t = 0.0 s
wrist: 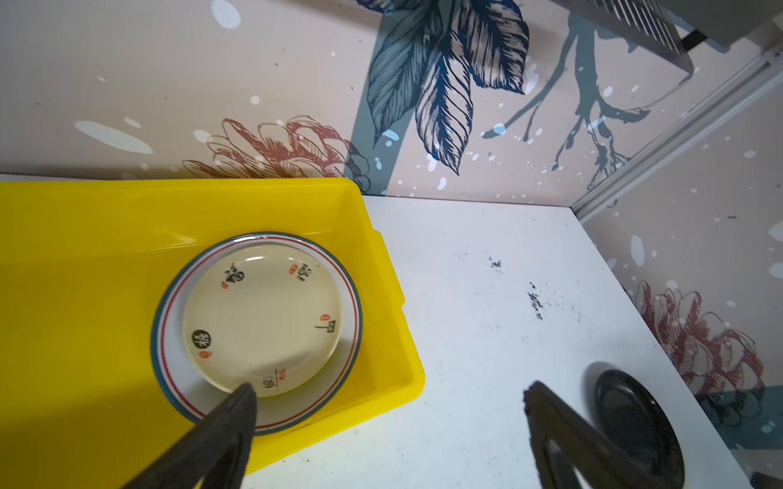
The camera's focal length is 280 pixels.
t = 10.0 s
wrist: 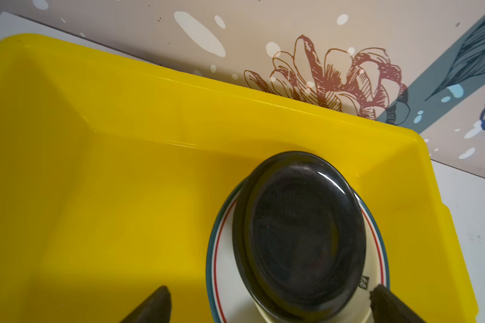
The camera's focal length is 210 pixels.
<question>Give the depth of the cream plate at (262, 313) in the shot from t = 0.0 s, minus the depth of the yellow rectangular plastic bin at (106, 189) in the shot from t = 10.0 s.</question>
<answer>0.098 metres</answer>
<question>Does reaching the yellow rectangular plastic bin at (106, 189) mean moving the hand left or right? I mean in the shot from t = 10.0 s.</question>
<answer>left</answer>
